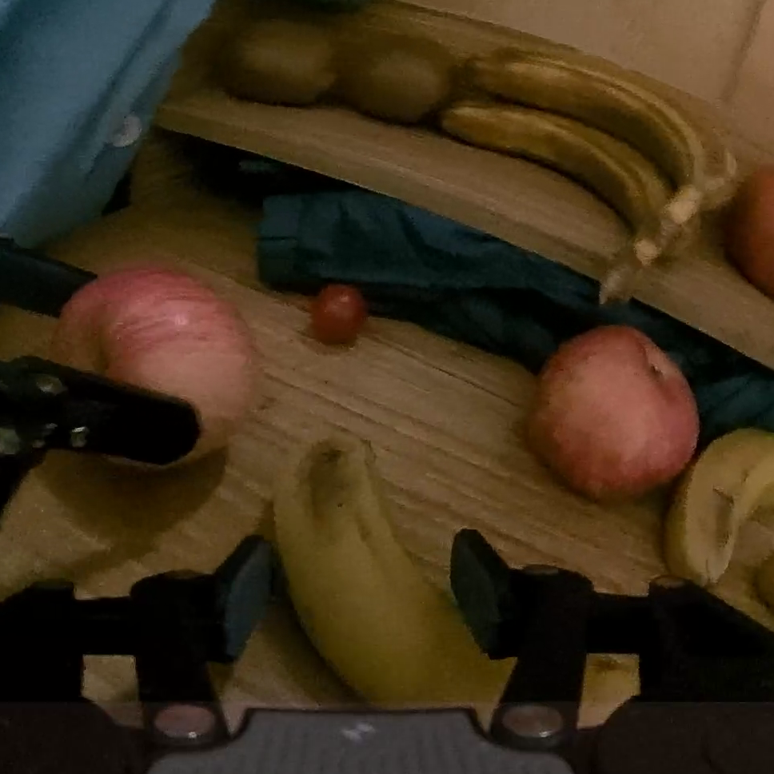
Of the cherry tomato at (337, 315) and the kiwi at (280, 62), the more compact one in real life is the cherry tomato.
Since the banana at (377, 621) won't move, the apple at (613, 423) must go to the left in the image to meet it.
Taking the kiwi as reference, the apple appears on the right side in the photo.
Since the apple won't move, the cherry tomato at (337, 315) must go to the right in the image to meet it.
In image terms, the vertical direction the banana must move to reach the cherry tomato at (337, 315) is up.
the on-screen vertical direction for getting the apple to the kiwi is up
the depth move for the kiwi to reach the banana, relative to the camera, is closer
